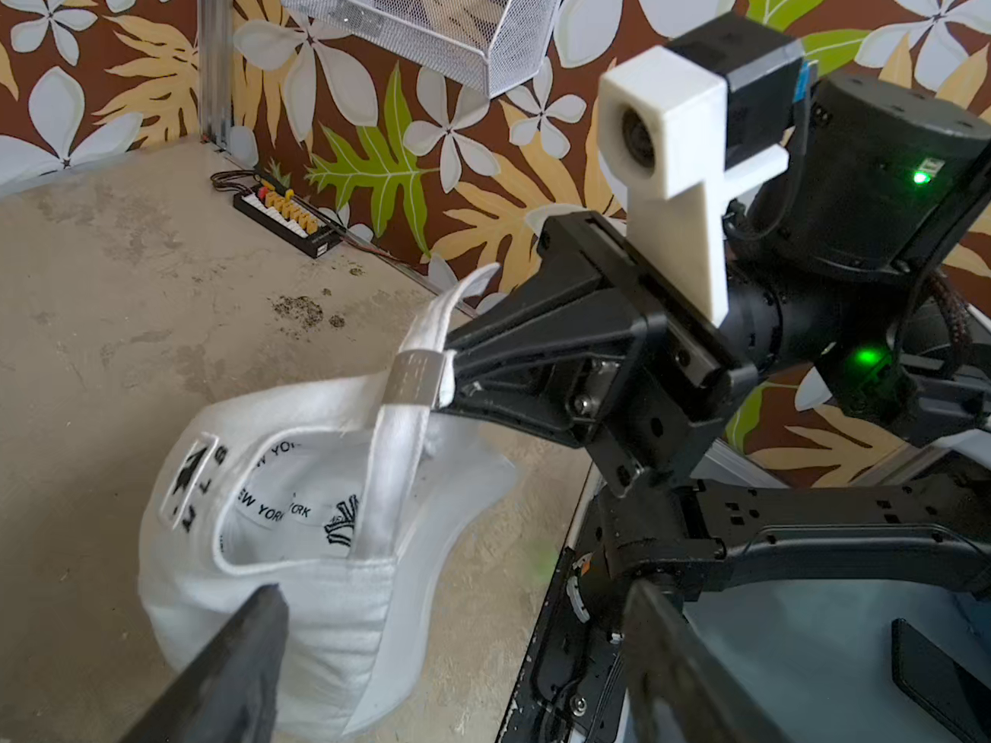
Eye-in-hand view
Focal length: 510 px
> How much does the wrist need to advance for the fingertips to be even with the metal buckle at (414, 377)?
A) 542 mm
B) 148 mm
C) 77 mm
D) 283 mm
C
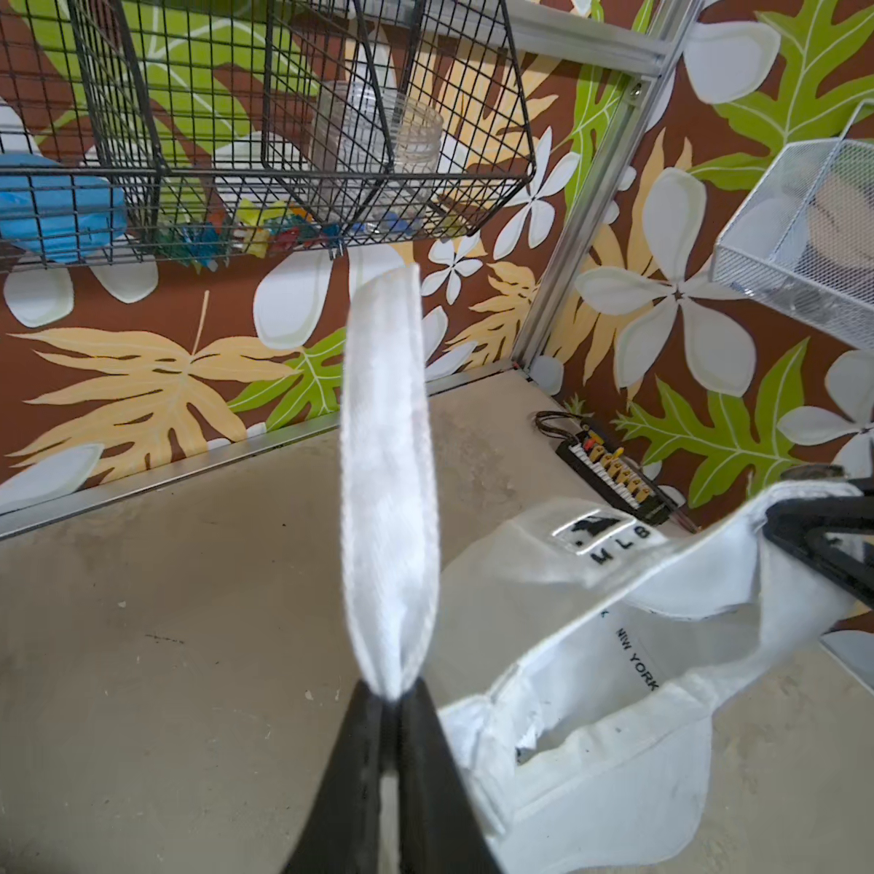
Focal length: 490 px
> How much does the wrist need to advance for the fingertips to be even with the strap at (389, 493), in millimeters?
7 mm
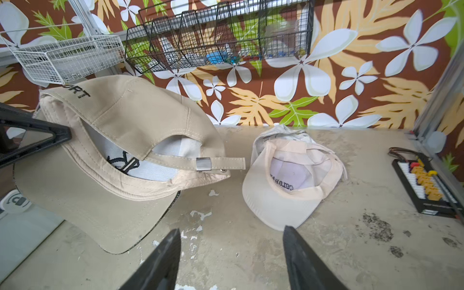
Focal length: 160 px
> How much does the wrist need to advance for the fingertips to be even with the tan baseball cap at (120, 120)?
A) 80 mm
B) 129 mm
B
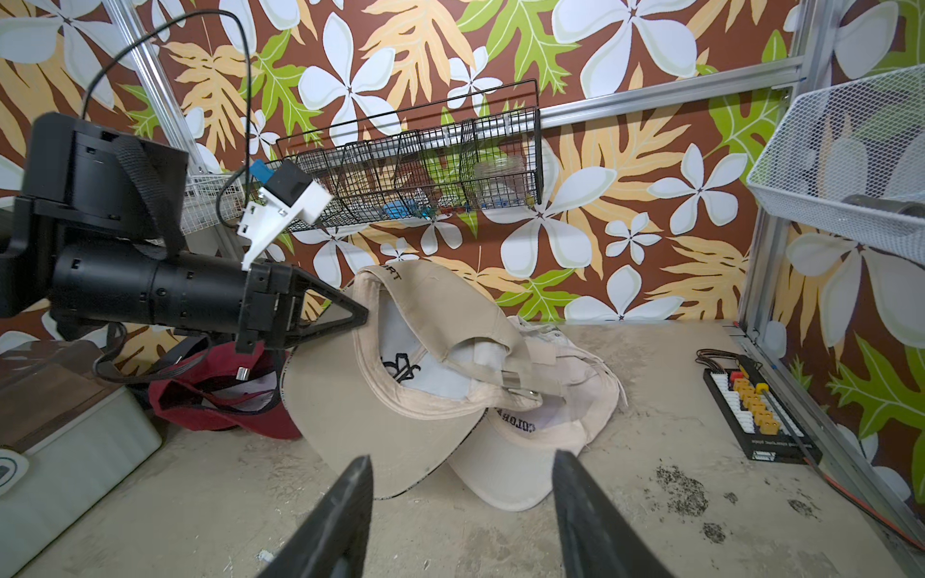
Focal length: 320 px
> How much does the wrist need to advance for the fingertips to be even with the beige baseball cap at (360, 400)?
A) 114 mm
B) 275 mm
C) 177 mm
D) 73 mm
C
